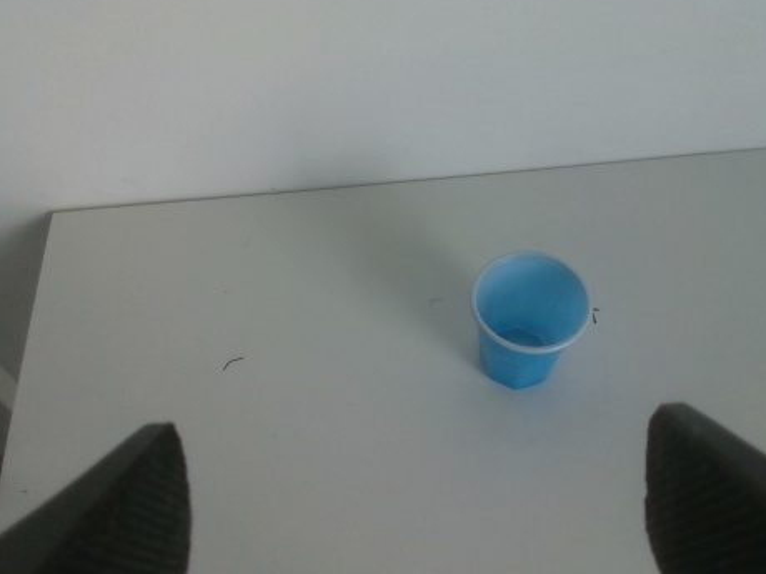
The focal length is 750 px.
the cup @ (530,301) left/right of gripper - right
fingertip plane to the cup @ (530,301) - 0.352m
